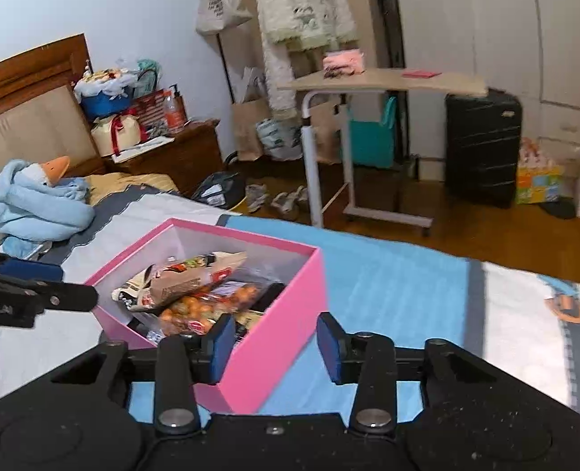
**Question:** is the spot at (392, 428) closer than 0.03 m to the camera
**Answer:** No

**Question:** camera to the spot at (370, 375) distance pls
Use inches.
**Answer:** The distance from the camera to the spot at (370, 375) is 2.9 in.

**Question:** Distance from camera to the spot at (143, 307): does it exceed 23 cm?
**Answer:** Yes

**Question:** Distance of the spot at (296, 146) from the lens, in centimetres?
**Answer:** The spot at (296, 146) has a depth from the camera of 169.9 cm.

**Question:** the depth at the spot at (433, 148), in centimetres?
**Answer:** The spot at (433, 148) has a depth from the camera of 159.5 cm.

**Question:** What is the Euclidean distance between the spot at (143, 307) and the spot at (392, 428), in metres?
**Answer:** As the crow flies, the spot at (143, 307) to the spot at (392, 428) is 0.420 m.

